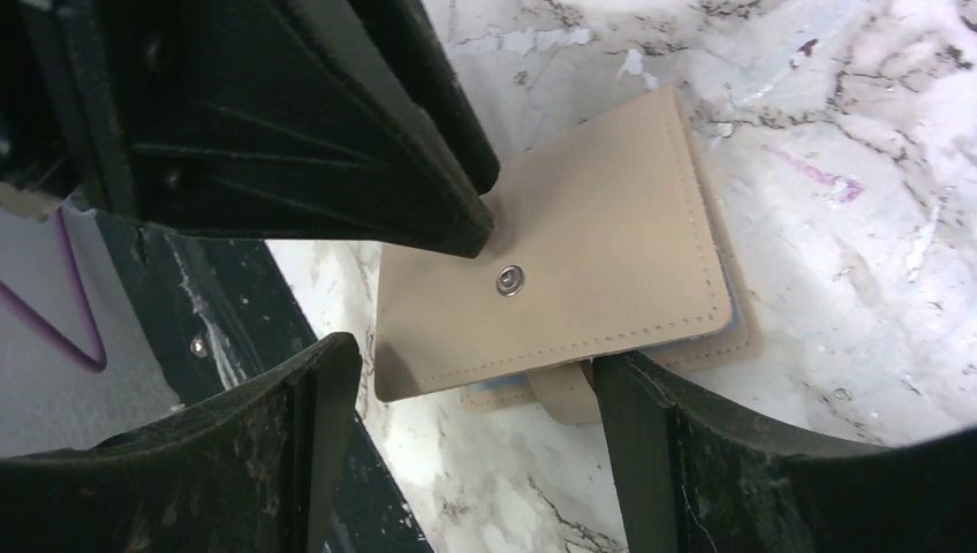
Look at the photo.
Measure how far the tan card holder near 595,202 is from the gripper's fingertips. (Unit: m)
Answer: 0.054m
